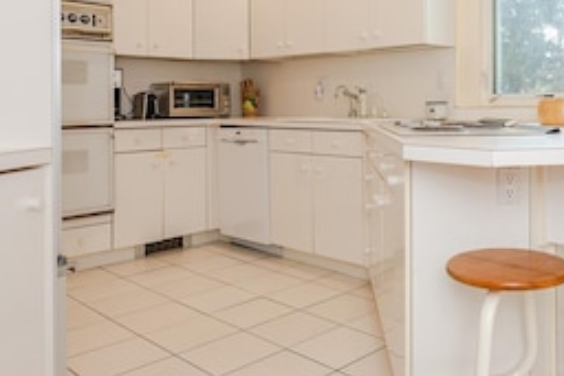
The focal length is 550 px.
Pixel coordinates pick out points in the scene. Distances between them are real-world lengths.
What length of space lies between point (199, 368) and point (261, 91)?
3107 millimetres

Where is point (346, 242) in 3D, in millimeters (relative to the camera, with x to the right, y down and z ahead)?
(425, 320, 3441)

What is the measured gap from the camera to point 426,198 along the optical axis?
1.62 m

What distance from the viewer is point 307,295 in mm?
3295

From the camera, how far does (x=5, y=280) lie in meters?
1.58

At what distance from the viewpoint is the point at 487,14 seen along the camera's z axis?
321 centimetres

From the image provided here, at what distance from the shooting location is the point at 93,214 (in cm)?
410

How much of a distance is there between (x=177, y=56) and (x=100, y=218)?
1.36 m

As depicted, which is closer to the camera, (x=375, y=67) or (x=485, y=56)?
(x=485, y=56)

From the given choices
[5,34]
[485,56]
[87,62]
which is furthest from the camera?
[87,62]

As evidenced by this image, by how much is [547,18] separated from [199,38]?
9.18 ft

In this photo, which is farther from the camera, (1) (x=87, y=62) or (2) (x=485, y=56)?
(1) (x=87, y=62)

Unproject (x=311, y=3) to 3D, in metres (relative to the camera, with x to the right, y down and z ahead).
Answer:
(0.24, -1.39, 4.08)

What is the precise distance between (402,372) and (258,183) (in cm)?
246

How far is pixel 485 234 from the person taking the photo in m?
1.63

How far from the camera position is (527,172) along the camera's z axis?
156cm

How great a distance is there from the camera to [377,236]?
2562mm

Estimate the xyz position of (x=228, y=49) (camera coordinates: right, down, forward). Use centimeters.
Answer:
(-39, -116, 470)

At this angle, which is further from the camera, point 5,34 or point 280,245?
point 280,245

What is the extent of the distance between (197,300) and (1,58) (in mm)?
1972

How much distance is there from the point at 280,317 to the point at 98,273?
1580 mm

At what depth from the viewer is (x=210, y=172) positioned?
4.51m

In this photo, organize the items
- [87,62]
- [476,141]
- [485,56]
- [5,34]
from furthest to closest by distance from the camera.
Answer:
1. [87,62]
2. [485,56]
3. [5,34]
4. [476,141]
